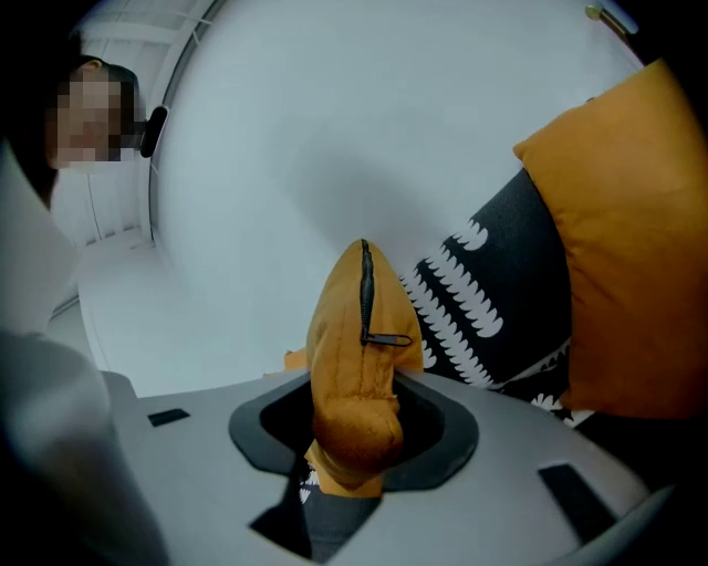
What is the depth value of the point at (375, 346)? [cm] Roughly is fine.

9

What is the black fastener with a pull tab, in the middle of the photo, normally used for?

opening and closing fabric items

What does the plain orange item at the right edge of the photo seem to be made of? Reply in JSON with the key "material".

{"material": "fabric"}

Which is further off, the point at (289, 253) or the cushion at (356, 333)?

point at (289, 253)

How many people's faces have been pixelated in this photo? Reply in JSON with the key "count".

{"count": 1}

Which is the far one, the point at (247, 259) or the point at (325, 221)?

point at (247, 259)

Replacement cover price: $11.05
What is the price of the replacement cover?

The replacement cover costs $11.05.

